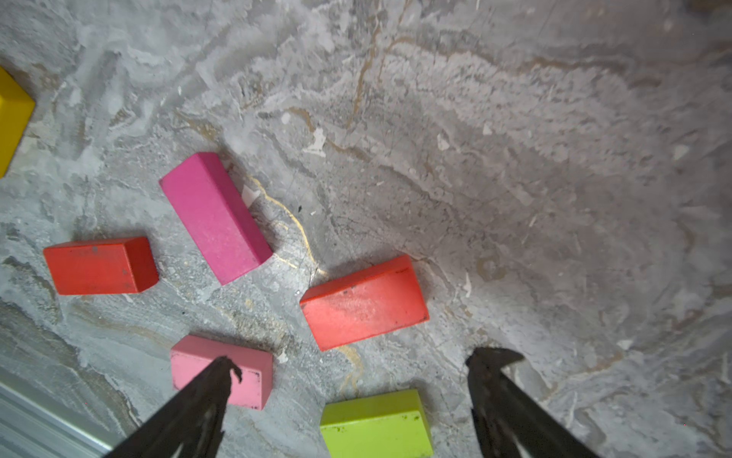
How far is the pink block at (202, 193) beyond where the jaws currently end, along the gripper axis?
A. 2.2 in B. 1.3 in
A.
Along the approach vector, what's the offset from the TCP to the red block at (367, 304)?
A. 0.4 in B. 0.7 in C. 1.4 in
C.
Which direction and how far sideways to align the fingertips with the red block at (367, 304)?
Right 0.3 in.
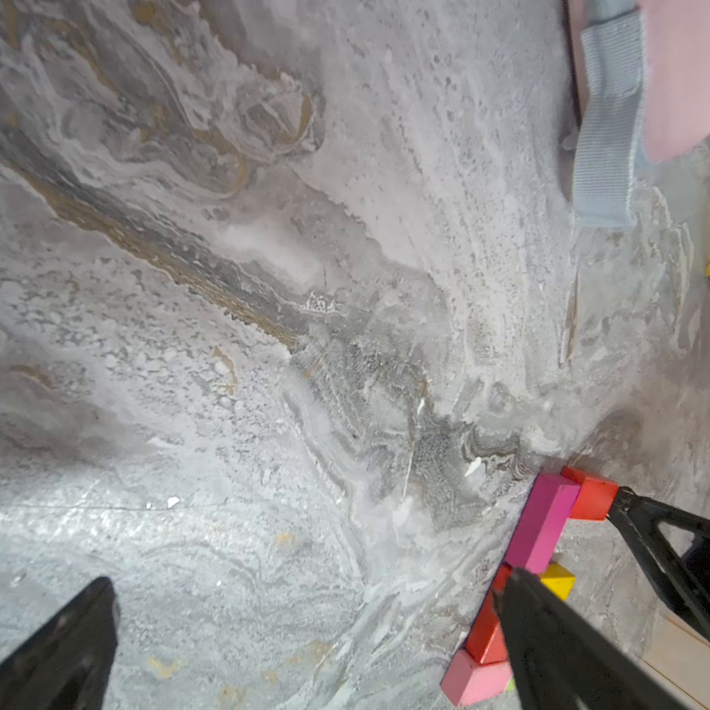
How far is the pink block at (555, 491) beyond where the jaws currently end, along the gripper axis?
A. 32.4 in B. 9.1 in C. 17.2 in D. 4.9 in
D.
Along the approach vector, what's the offset from the TCP to the red block at (599, 489)?
A. 0.9 in B. 1.6 in C. 3.0 in D. 5.6 in
D.
Which direction and how far sideways to align the fingertips with the red block at (599, 489)?
A. right 7.7 in B. left 7.7 in
A.
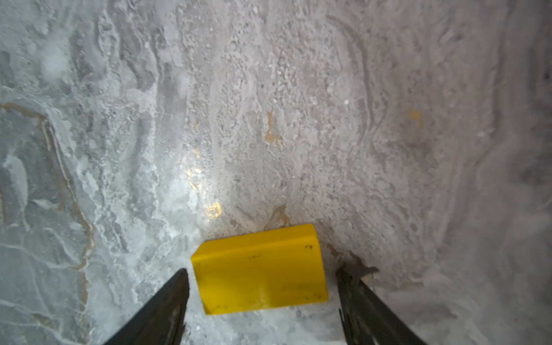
Which direction and how far sideways to align the fingertips with the yellow block?
Left 0.2 in.
